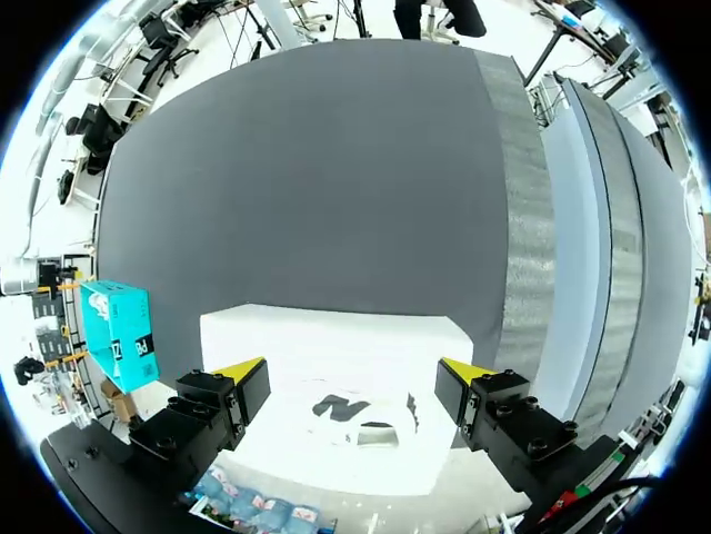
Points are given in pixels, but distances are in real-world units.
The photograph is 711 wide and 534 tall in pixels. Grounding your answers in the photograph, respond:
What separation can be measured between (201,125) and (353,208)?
51.5 cm

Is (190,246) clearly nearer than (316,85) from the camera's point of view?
No

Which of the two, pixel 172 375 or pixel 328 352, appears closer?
pixel 328 352

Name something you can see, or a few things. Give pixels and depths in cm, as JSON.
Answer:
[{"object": "bright box", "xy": [334, 335], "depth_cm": 27.0}, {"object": "sneaker", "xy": [356, 413], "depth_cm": 33.6}]

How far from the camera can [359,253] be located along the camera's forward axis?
39.7 cm

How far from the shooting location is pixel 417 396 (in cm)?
25.2

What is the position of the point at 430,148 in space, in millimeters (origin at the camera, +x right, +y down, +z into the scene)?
(141, -228, 371)

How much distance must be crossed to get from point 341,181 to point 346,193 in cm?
2.3

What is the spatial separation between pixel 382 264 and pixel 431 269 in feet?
0.274

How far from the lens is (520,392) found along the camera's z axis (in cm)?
6.1

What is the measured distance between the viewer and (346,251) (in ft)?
1.315

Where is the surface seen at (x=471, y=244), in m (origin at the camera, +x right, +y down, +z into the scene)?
(0.204, -0.049, 0.367)

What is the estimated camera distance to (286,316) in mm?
348

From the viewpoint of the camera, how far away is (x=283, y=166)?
0.414 m

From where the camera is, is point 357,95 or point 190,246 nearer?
point 357,95

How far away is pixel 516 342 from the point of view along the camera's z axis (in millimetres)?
358

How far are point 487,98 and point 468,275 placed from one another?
0.397 metres

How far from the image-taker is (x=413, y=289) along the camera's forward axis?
1.264 feet
